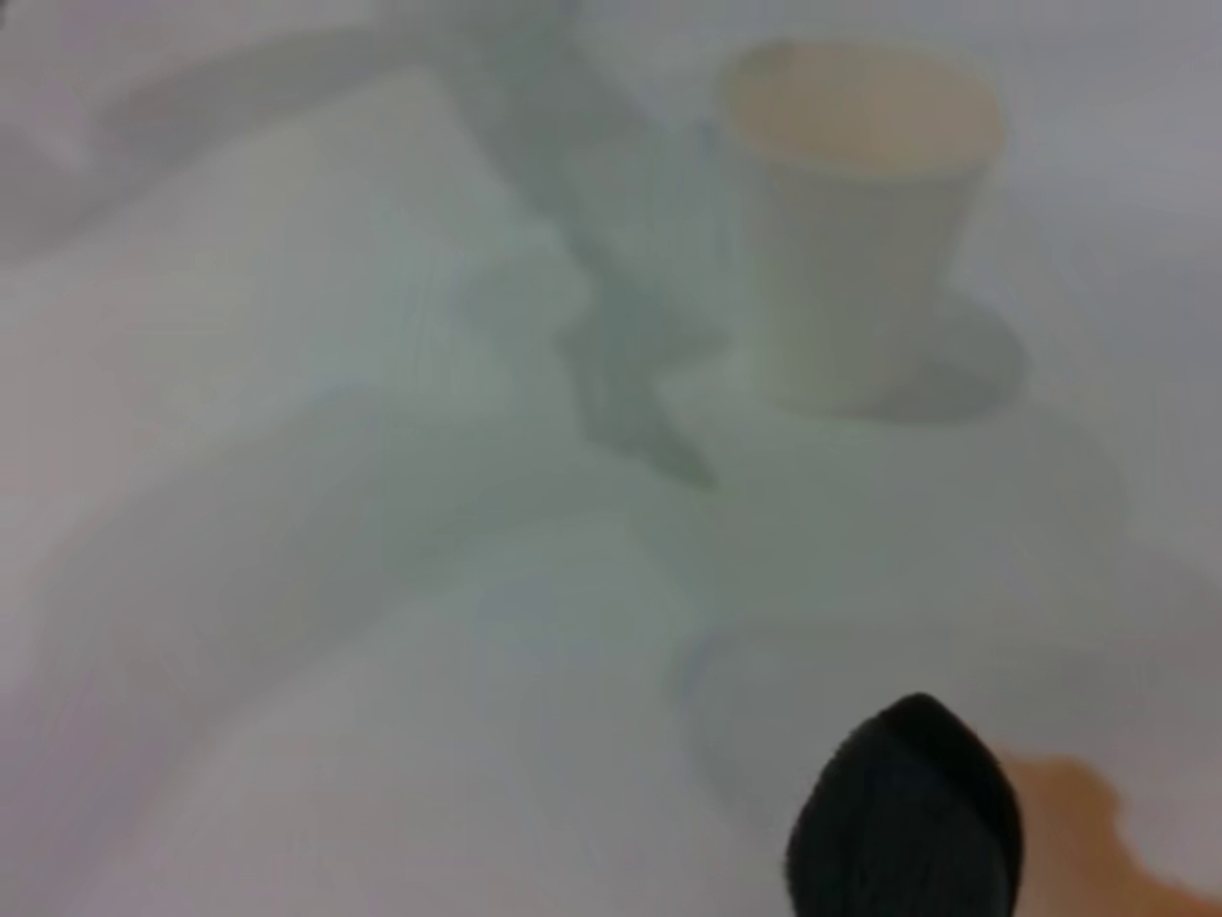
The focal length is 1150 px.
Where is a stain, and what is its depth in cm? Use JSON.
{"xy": [1079, 824], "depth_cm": 24.7}
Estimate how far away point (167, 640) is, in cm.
27.8
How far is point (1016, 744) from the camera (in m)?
0.261
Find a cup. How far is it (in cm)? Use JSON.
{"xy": [860, 218], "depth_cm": 28.6}
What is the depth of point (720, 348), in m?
0.358
